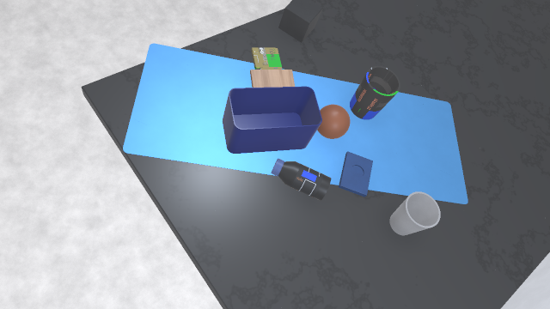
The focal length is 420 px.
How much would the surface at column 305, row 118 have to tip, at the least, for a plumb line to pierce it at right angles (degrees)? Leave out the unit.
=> 89
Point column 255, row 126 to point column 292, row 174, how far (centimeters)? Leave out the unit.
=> 13.4
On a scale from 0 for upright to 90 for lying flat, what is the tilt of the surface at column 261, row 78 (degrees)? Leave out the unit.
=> 80
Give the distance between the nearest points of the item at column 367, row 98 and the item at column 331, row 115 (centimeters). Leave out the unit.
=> 4.4
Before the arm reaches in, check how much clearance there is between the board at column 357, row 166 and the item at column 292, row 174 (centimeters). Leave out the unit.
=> 2.8
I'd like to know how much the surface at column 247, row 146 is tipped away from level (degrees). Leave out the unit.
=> 90
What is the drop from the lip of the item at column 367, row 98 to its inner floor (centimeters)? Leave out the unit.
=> 9.1
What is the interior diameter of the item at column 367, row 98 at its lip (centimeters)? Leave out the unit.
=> 6.4
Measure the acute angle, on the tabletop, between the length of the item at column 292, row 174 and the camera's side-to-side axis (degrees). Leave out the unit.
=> 21
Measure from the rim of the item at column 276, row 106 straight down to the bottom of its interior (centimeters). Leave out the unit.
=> 8.6
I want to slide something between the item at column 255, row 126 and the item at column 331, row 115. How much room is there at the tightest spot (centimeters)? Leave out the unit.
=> 1.5
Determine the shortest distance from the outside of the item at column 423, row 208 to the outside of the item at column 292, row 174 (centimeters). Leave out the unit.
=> 13.0
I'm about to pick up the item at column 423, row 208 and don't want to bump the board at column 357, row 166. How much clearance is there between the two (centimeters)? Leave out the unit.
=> 5.7
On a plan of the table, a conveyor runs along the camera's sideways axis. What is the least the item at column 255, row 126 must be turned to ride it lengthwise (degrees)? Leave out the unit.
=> 12
